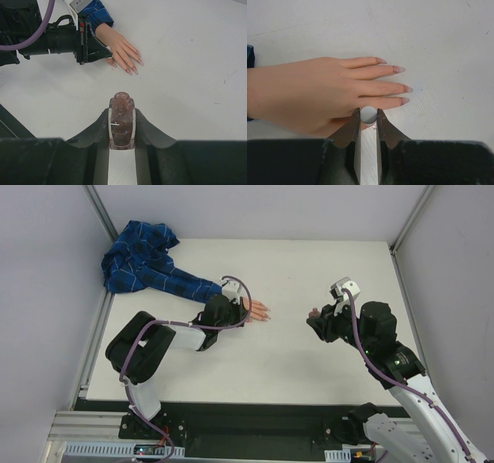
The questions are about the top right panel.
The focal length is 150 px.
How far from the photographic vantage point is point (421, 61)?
0.235m

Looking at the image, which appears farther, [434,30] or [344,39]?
[434,30]

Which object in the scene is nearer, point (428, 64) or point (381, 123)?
point (381, 123)

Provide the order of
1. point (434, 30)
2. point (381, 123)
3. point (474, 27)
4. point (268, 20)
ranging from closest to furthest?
point (381, 123)
point (268, 20)
point (434, 30)
point (474, 27)

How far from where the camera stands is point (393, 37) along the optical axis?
23.0cm

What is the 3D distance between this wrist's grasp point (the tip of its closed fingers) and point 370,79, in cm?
5.1

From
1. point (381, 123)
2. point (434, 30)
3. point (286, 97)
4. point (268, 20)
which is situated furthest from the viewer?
point (434, 30)

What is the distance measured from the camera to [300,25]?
0.195 m

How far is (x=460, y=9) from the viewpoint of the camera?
0.289m

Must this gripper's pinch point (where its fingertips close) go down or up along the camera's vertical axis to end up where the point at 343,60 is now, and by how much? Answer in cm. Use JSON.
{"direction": "up", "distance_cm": 5.6}

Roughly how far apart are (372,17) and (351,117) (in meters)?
0.176

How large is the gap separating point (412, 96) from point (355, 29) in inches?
4.99

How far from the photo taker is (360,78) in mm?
173

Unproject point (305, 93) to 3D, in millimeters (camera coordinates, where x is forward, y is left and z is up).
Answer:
(143, 63, 1)

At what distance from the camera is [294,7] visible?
19.8 cm

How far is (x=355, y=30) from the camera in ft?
0.709

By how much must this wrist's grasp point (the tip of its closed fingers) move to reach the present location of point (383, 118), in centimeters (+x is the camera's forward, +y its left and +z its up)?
(-3.3, -1.1, -0.1)

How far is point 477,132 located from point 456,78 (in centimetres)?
9.1

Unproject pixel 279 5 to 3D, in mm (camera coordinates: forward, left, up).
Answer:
(193, 119, 115)

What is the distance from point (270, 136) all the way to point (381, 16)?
0.718ft

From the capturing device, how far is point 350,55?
20.5 centimetres

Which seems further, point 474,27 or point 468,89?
point 474,27

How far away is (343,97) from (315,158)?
0.411 feet

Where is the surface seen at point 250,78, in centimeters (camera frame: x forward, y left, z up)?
(13.0, 10.5, 1.5)

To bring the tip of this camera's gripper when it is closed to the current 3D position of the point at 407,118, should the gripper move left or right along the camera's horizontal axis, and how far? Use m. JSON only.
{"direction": "right", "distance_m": 0.051}

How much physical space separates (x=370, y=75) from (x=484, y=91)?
21.1 centimetres

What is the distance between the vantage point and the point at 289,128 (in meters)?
0.147
